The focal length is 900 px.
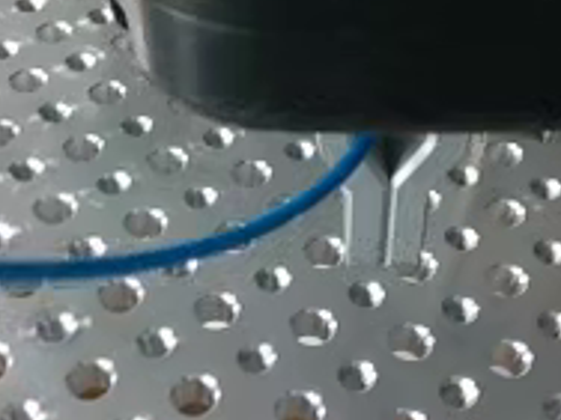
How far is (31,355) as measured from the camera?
0.587ft

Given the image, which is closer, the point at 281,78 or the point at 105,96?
the point at 281,78

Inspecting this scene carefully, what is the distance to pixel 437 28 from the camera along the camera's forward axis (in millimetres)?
81

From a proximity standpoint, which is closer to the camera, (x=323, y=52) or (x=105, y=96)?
(x=323, y=52)

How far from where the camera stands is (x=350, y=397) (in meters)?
0.176

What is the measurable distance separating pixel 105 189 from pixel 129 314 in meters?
0.037

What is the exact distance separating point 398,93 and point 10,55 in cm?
17.7

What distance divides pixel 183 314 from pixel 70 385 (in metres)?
0.026

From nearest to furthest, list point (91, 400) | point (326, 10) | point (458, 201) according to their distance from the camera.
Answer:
1. point (326, 10)
2. point (91, 400)
3. point (458, 201)

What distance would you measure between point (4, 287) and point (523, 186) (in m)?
0.120

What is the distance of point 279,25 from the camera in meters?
0.081

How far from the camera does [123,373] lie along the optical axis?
17.7cm

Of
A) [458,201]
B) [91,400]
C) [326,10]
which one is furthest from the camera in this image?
[458,201]

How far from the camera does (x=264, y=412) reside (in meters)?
0.173

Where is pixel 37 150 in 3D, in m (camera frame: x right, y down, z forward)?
(-0.057, -0.014, 0.214)

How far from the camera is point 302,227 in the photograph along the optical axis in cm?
20.3

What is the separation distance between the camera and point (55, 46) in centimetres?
24.0

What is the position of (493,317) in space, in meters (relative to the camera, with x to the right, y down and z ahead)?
(0.045, 0.023, 0.190)

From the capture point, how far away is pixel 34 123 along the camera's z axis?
22.0 centimetres

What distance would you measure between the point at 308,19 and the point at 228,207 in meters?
0.127

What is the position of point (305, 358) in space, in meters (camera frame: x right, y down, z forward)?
(0.005, 0.030, 0.181)

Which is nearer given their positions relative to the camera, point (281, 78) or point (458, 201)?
point (281, 78)
